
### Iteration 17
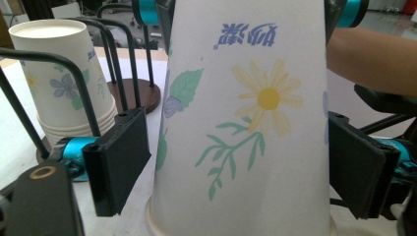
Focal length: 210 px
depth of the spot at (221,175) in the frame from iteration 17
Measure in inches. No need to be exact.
3 inches

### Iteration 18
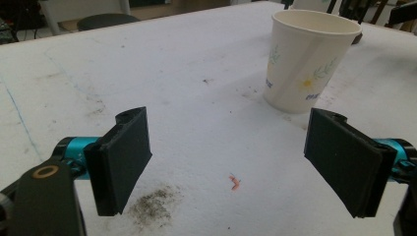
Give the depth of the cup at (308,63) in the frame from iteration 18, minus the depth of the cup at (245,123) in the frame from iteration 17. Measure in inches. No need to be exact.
4 inches
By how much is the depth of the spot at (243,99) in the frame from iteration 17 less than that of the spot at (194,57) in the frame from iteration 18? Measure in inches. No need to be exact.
9 inches
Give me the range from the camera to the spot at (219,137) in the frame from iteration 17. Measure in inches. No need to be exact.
3 inches
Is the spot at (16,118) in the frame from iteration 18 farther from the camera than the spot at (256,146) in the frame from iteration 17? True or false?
true
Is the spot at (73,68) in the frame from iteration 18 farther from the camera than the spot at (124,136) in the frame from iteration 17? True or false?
true
